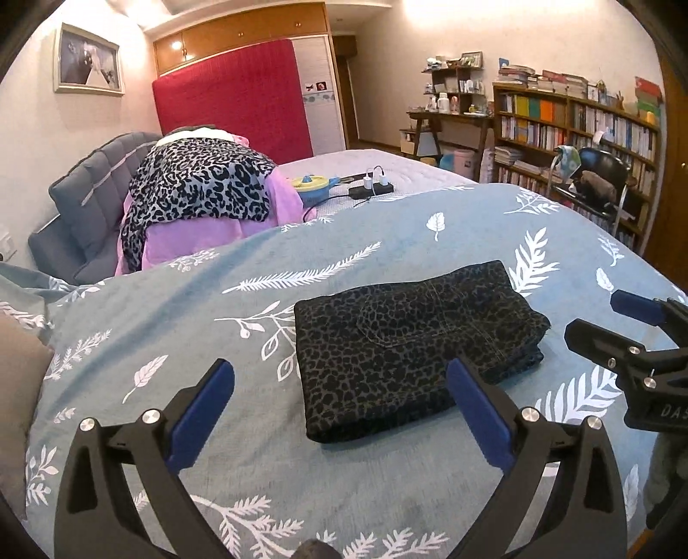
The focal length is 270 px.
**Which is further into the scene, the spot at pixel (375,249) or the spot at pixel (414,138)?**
The spot at pixel (414,138), I'd say.

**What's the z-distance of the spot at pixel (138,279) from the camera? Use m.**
The depth is 0.48 m.

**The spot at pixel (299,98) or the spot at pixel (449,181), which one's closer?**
Closer: the spot at pixel (449,181)

